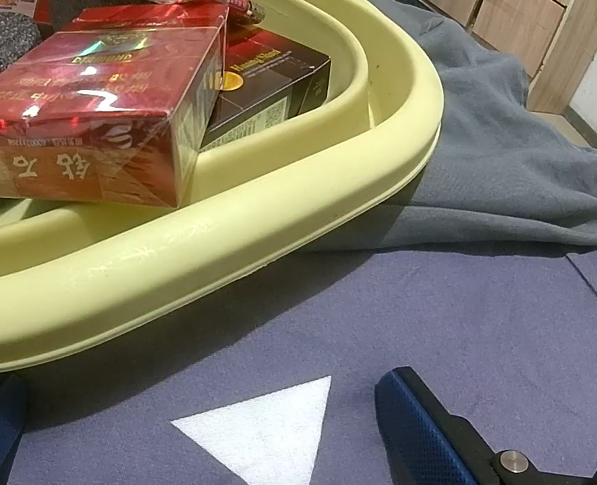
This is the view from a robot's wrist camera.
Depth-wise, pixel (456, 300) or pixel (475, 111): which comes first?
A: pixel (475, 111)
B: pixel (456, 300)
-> B
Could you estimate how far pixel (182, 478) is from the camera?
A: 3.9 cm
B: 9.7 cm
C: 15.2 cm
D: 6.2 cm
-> B
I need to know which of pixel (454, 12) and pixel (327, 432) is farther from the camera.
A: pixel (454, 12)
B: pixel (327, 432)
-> A
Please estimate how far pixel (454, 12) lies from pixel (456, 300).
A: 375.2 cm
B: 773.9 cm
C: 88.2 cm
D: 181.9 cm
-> D
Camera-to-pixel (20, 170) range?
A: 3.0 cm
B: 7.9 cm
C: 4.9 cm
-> B
